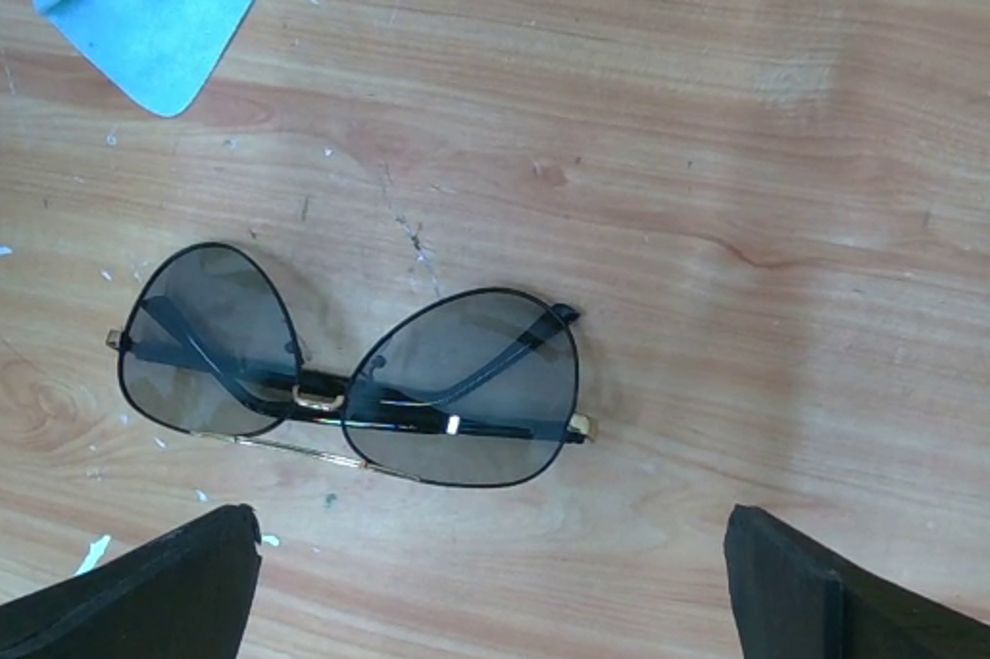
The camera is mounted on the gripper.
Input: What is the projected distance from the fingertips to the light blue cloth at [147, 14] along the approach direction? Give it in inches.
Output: 6.1
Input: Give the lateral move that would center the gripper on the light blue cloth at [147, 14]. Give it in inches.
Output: left by 4.0
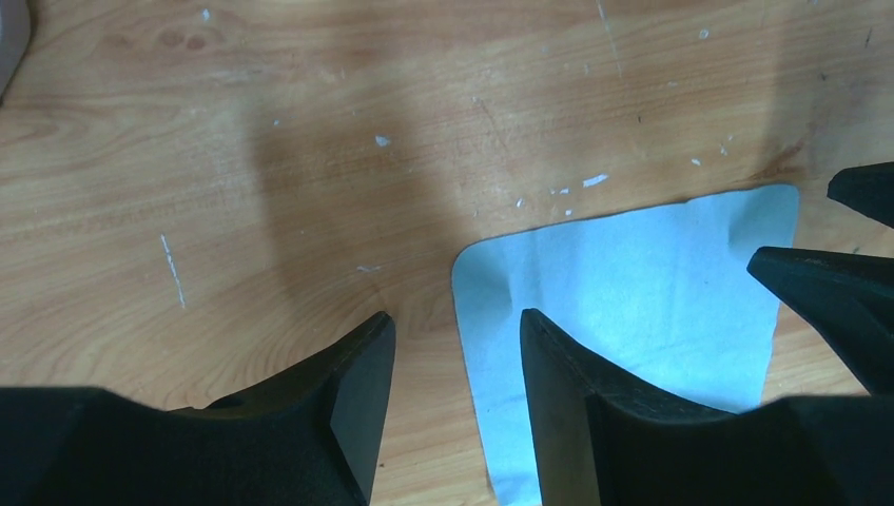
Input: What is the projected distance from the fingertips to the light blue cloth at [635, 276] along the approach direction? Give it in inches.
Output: 0.9
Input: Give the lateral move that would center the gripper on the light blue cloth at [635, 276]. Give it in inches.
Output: right by 2.7
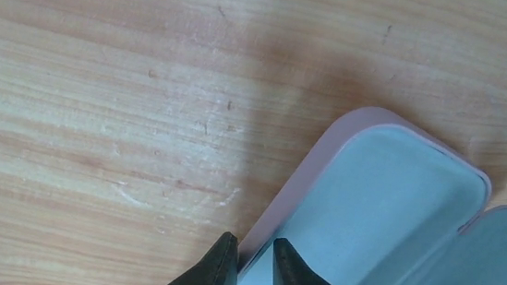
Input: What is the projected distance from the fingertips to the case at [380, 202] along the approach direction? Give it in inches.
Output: 0.6
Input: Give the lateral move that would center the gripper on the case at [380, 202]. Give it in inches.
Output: right by 1.9
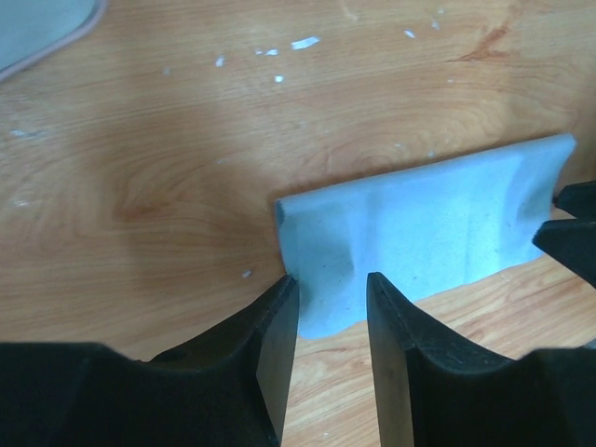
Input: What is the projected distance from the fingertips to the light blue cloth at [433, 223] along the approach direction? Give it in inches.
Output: 1.2
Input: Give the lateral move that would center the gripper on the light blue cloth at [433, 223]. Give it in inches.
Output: right by 1.7
